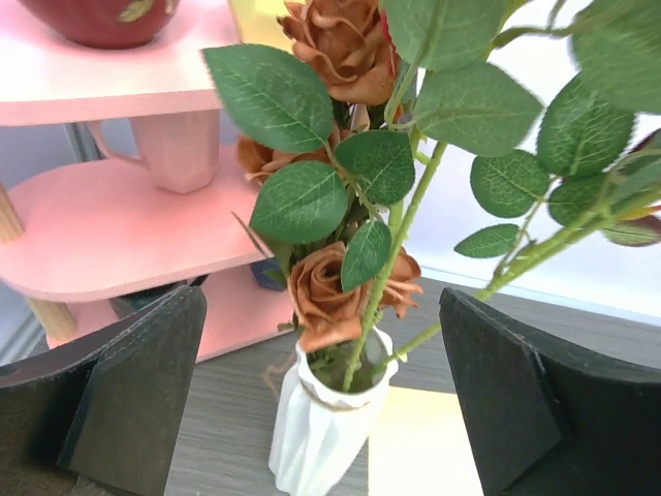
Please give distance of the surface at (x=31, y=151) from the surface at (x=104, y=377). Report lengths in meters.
0.527m or so.

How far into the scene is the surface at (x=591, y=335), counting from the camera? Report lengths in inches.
The surface at (x=591, y=335) sits about 25.8in away.

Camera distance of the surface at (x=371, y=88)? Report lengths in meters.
It's about 0.168m away.

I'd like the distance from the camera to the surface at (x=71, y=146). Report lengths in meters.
I'd estimate 0.570m.

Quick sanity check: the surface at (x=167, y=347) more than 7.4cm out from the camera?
Yep

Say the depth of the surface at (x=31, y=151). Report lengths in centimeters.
Its depth is about 48.1cm.

